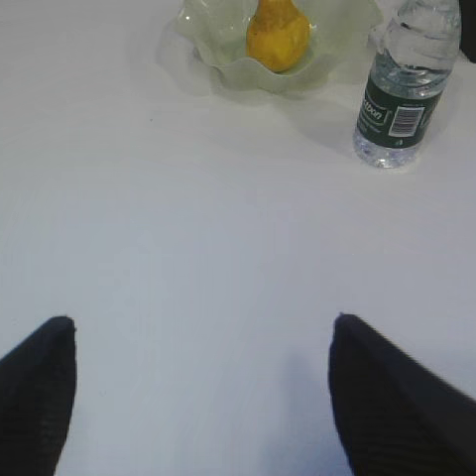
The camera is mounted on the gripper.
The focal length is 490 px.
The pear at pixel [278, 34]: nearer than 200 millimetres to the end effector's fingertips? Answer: nope
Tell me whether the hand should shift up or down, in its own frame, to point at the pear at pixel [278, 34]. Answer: up
